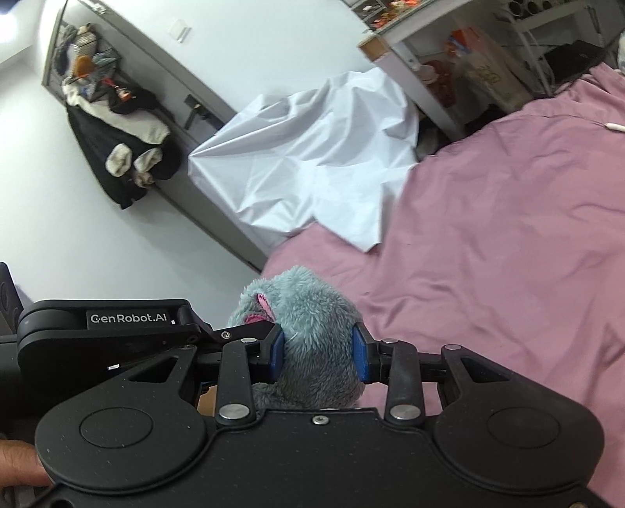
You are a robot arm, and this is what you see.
Q: From where the camera is, is point (108, 62) the more distant one compared to point (220, 277)? True or false?
A: false
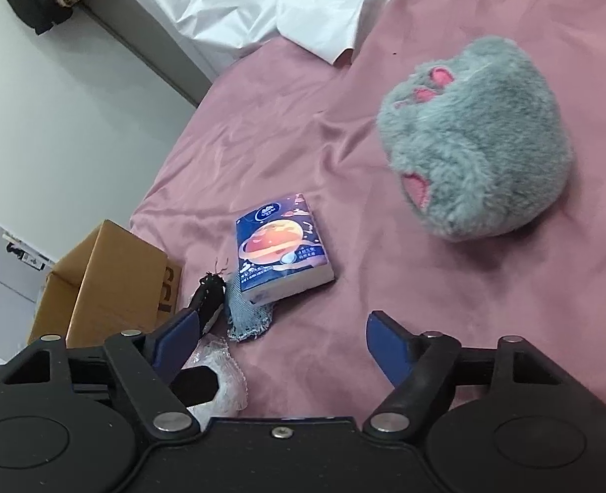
Q: From where the camera is, is point (112, 297) the more distant one compared to point (78, 460)? True or false?
A: true
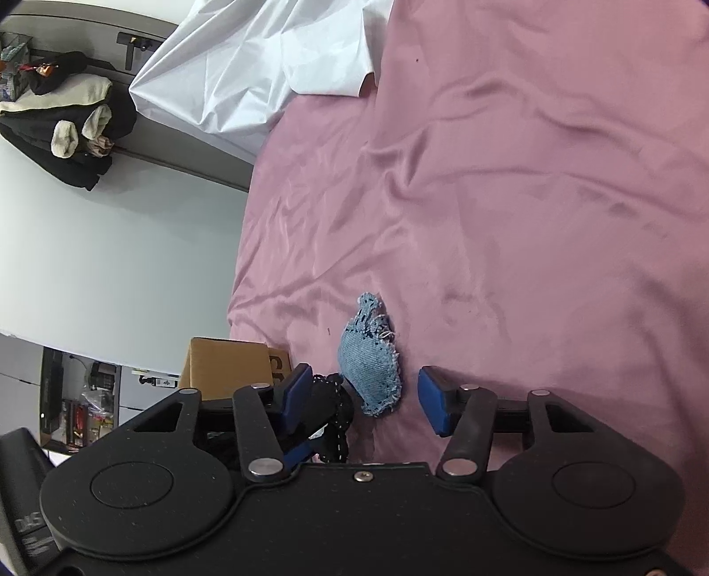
Q: From where the camera is, is point (624, 231) the more distant one compared to point (137, 210)? True or false?
A: false
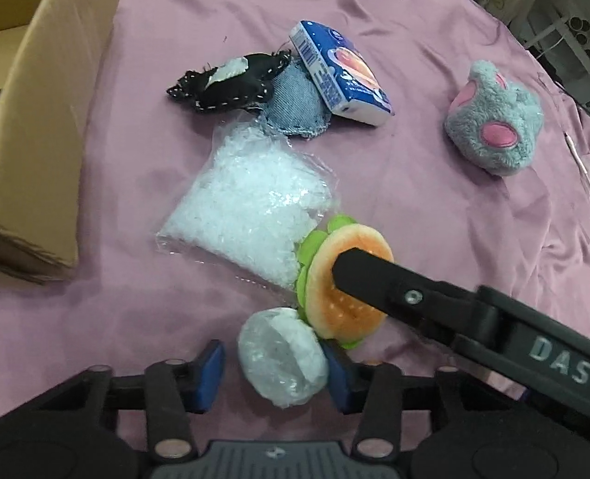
Q: From where the camera is, is point (363, 191) the more distant one compared to point (190, 321)? True or false?
A: true
